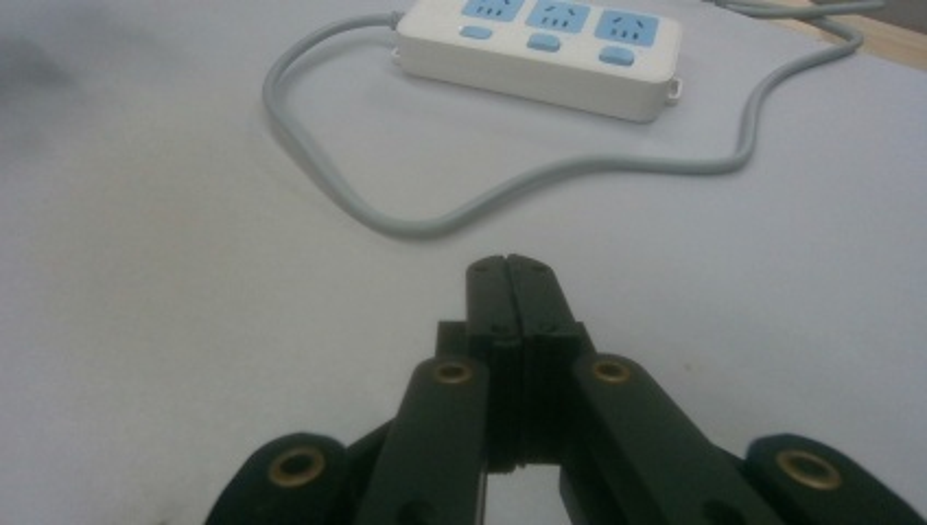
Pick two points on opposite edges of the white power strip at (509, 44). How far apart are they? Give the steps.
True span ≈ 16.4 cm
Edges: (399, 25), (674, 73)
Span in pixels = √((674 - 399)² + (73 - 25)²) = 279 px
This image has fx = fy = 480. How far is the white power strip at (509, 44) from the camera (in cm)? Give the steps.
Depth = focal length × true span / span in pixels = 480 × 16.4 / 279 = 28.2 cm
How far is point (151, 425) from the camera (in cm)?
18.3
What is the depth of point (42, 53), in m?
0.34
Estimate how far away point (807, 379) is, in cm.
18.8
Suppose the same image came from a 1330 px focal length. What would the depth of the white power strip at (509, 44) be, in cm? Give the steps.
Depth = focal length × true span / span in pixels = 1330 × 16.4 / 279 = 78.2 cm
